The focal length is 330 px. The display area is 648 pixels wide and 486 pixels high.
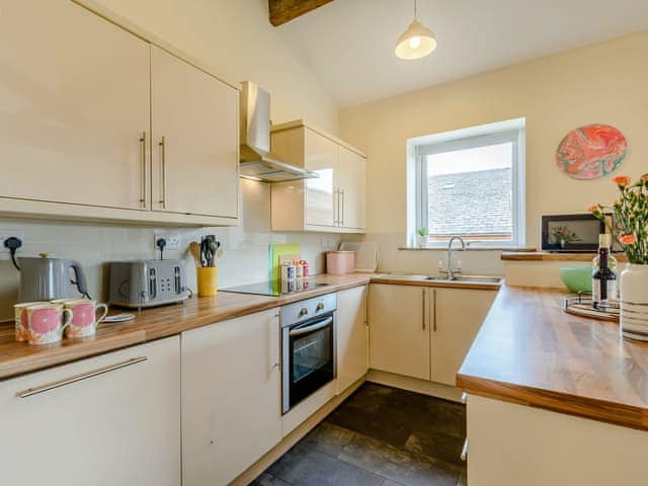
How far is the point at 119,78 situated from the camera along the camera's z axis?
1299 mm

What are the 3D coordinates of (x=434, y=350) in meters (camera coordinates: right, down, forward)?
(0.82, 0.80, 2.46)

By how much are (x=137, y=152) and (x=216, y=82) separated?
0.60 meters

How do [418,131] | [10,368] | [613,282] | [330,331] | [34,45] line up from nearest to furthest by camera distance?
[10,368], [34,45], [613,282], [330,331], [418,131]

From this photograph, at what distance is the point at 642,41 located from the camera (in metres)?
2.29

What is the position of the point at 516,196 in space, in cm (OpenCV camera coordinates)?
(168, -40, 290)

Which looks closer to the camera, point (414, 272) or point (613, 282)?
point (613, 282)

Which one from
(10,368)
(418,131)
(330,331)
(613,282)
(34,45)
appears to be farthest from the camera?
(418,131)

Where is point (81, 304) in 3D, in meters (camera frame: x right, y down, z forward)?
(-0.76, 0.19, 1.04)

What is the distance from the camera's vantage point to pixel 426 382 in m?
2.59

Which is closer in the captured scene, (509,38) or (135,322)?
(135,322)

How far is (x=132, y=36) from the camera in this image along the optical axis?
4.37 ft

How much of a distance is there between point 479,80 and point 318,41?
55.5 inches

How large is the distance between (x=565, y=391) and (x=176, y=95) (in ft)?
5.65

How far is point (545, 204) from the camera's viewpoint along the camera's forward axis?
8.48ft

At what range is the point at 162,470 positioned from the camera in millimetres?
1191

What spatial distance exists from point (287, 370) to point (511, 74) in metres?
2.85

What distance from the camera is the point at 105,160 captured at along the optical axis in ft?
4.18

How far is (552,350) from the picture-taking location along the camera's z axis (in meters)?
0.86

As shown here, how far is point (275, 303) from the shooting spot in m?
1.72

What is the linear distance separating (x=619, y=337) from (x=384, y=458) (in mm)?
1327

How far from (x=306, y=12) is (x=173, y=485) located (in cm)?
289

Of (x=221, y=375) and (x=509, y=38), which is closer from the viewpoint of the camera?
(x=221, y=375)
